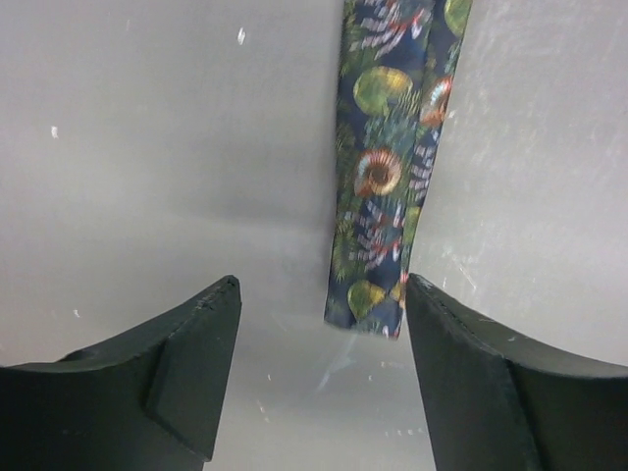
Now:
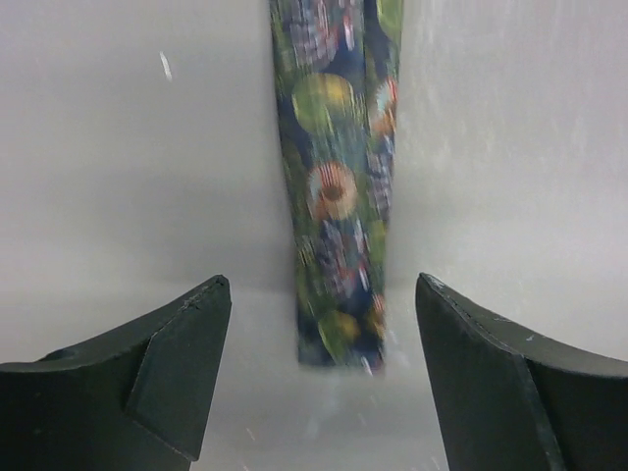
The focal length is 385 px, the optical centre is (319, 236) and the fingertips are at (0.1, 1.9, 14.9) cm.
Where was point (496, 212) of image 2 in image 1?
[523, 210]
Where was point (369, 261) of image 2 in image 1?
[401, 239]
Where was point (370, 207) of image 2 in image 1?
[410, 191]
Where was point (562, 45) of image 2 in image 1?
[615, 64]
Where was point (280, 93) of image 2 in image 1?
[343, 80]
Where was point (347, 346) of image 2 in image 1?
[372, 314]
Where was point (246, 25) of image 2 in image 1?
[322, 12]
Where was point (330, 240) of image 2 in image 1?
[369, 216]
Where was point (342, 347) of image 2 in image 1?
[367, 314]
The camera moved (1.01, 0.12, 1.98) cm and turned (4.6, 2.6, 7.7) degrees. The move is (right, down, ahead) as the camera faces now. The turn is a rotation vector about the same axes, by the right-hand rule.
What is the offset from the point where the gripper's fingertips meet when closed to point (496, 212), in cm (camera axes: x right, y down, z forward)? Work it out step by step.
Match in image 1: (523, 210)
Lens distortion: small
With the camera's turn undone = (523, 210) rotated by (-4.6, -2.6, -7.7) degrees = (497, 216)
Shift in y = 216 − 212 = 4 px, too small to triangulate
Depth by eye ≈ 16.6 cm
Right of the camera = (x − centre x) × depth ÷ focal length = (496 − 319) × 16.6 ÷ 385 = 7.6 cm
Down from the camera = (y − centre y) × depth ÷ focal length = (212 − 236) × 16.6 ÷ 385 = -1.0 cm
From the fingertips = (right, down, depth) − fingertips = (7.6, -1.0, 16.6) − (0.1, 1.9, 14.9) = (7.5, -2.9, 1.7) cm
Between the fingers? no
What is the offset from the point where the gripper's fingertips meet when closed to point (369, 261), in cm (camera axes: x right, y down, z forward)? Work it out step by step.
Match in image 1: (401, 239)
Lens distortion: small
With the camera's turn undone = (401, 239) rotated by (-4.6, -2.6, -7.7) degrees = (385, 260)
Shift in x = 385 − 369 = 16 px
Pixels from centre = 385 − 319 = 66 px
Depth = (focal length × move right − pixels from centre × move ahead) ÷ shift = (385 × 1.01 − 66 × 1.98) ÷ 16 = (388.85 − 130.68) ÷ 16 = 258.17 ÷ 16 = 16.1 cm
Right of the camera = (x − centre x) × depth ÷ focal length = (369 − 319) × 16.1 ÷ 385 = 2.1 cm
Down from the camera = (y − centre y) × depth ÷ focal length = (261 − 236) × 16.1 ÷ 385 = 1.0 cm
From the fingertips = (right, down, depth) − fingertips = (2.1, 1.0, 16.1) − (0.1, 1.9, 14.9) = (2.0, -0.9, 1.2) cm
Between the fingers? maybe
